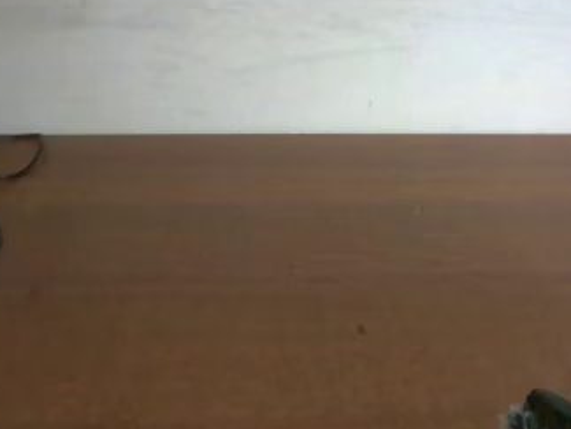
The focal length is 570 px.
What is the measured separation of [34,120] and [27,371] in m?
0.370

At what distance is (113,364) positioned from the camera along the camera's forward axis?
33.0 cm

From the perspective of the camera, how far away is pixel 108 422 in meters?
0.295

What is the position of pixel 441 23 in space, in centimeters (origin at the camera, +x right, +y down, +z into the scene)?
(15.7, -19.3, 58.3)

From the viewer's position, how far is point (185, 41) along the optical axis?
57.7cm

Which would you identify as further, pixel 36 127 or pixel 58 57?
pixel 36 127

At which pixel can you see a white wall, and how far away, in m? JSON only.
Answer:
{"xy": [306, 2], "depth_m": 0.565}

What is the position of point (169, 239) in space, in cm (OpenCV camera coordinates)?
(-9.1, 2.0, 44.5)

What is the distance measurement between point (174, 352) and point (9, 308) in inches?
4.75

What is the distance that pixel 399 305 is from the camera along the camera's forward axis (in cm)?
38.7

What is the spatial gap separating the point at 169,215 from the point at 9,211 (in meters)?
0.138

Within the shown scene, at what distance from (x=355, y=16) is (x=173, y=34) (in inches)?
7.29

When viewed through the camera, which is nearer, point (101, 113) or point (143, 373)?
point (143, 373)

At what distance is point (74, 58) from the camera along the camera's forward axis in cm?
58.0

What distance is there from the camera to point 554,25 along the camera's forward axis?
59.0 centimetres

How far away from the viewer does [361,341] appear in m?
0.355

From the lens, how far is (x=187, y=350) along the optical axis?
0.343 meters

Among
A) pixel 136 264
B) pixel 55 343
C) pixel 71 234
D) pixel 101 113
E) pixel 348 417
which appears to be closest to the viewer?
pixel 348 417
